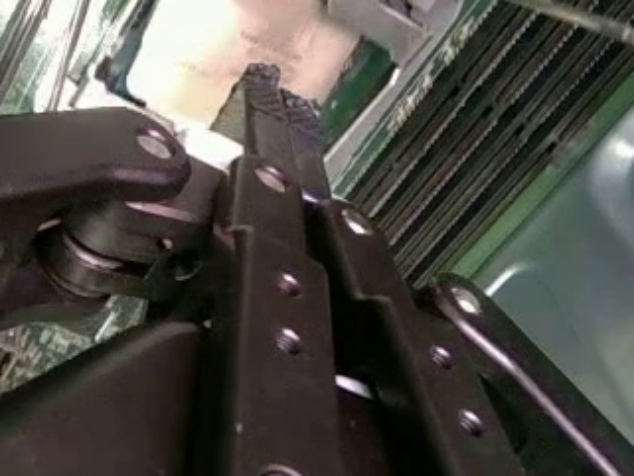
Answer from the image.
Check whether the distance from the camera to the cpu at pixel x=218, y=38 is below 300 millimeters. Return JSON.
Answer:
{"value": true}
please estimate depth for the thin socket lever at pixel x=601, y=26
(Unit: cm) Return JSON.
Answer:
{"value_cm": 13.4}
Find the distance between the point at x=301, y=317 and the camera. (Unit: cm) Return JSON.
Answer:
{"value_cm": 9.0}
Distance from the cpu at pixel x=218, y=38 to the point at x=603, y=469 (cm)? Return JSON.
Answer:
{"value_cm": 11.2}
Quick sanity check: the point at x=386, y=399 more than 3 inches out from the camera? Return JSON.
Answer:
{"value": true}
